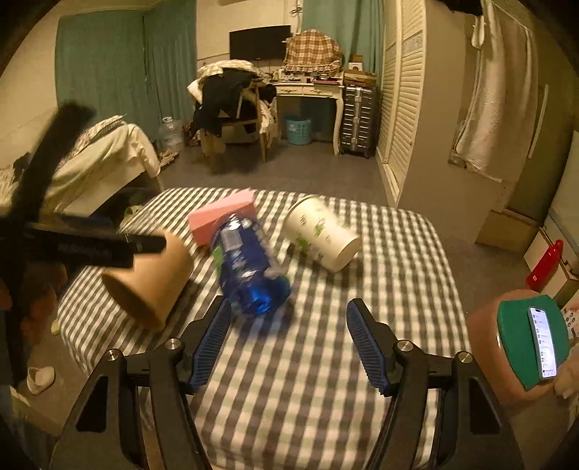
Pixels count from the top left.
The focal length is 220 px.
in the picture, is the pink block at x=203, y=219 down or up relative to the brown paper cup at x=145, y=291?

Up

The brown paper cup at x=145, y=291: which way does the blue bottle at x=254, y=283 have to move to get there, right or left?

Left

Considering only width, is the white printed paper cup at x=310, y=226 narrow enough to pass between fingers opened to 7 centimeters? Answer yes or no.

Yes

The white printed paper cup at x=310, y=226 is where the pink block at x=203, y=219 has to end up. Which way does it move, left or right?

Right

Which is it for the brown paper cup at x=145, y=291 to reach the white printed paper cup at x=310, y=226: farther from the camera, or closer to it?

Farther

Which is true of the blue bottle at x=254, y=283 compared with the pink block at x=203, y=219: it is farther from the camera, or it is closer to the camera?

Closer

